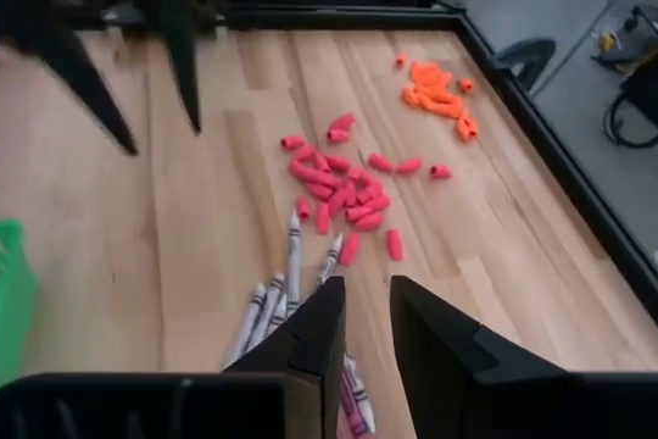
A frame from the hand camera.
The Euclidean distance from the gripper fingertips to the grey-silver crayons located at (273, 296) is 7.2 inches.
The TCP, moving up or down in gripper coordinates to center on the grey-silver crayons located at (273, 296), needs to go 3.6 inches down.
